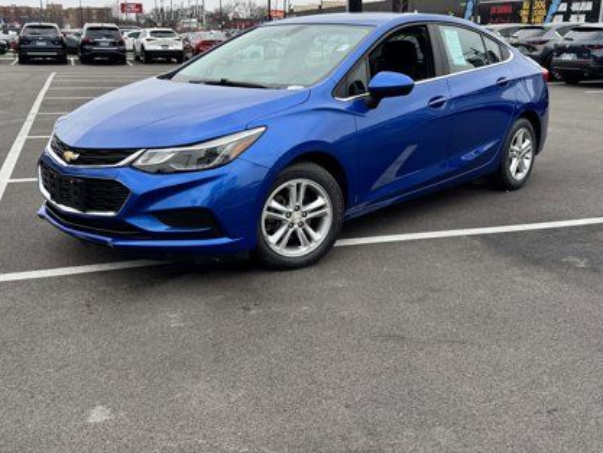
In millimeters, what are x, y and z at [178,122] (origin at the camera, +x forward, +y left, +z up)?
(4125, 715, 606)

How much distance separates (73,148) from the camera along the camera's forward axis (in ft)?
13.6

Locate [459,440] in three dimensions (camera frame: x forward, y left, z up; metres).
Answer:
(2.81, -0.60, -0.81)

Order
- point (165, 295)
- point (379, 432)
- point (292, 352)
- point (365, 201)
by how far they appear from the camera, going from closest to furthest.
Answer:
point (379, 432)
point (292, 352)
point (165, 295)
point (365, 201)

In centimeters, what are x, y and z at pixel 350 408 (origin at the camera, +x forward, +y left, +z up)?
(302, -20, -75)

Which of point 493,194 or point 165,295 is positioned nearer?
point 165,295

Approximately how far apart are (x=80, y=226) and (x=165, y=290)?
0.65 m

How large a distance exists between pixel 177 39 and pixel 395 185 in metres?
25.1

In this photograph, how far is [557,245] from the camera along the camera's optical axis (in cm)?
515

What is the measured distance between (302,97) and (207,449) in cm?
239

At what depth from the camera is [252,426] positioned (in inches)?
114

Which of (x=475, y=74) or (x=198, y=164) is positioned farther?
(x=475, y=74)

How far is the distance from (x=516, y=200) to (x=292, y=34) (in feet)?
8.31

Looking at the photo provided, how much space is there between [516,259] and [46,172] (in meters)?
3.12

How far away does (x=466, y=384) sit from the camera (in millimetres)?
3230

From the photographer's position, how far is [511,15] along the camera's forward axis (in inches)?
2594

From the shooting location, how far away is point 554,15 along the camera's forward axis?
5561 centimetres

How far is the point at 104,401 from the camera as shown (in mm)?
3049

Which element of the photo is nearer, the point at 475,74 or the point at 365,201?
the point at 365,201

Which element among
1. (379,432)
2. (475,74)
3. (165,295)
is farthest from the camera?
(475,74)

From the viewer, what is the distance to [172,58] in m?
29.5

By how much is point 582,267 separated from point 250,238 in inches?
85.9

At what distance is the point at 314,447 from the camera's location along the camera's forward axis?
275cm
